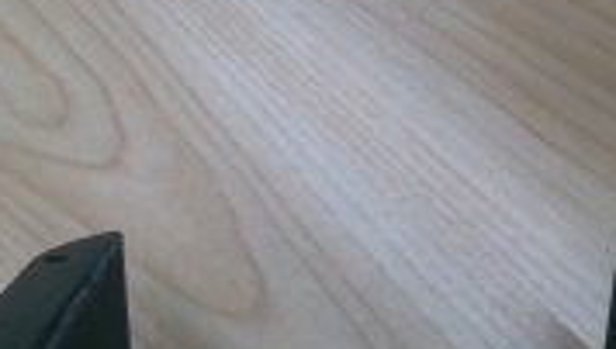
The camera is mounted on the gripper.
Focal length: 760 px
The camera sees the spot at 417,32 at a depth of 14.0 centimetres.
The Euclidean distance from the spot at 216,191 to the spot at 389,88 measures 3.6 centimetres.
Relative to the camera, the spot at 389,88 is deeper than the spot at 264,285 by 2.2 centimetres.
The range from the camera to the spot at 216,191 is 12.1 centimetres.
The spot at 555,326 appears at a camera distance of 10.7 centimetres.
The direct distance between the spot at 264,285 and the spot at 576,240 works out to 4.8 centimetres.
